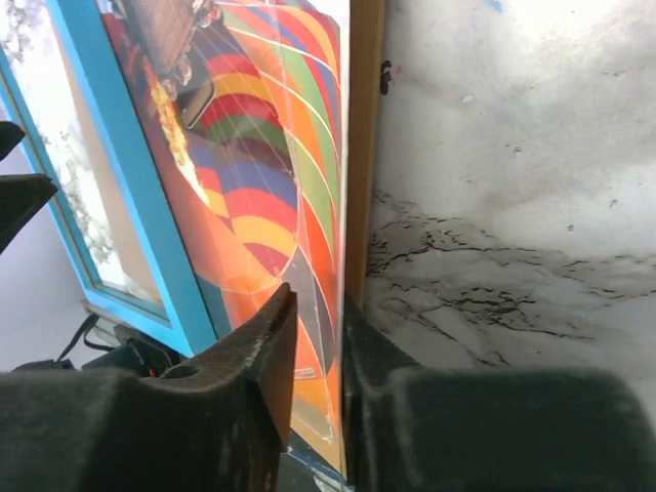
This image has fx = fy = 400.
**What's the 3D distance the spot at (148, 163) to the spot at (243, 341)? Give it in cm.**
20 cm

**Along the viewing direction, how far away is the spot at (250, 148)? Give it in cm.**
18 cm

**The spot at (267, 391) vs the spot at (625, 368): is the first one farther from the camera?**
No

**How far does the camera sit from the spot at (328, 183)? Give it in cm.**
15 cm

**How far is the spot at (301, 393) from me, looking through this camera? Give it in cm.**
22 cm

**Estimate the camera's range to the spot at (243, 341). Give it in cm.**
9 cm

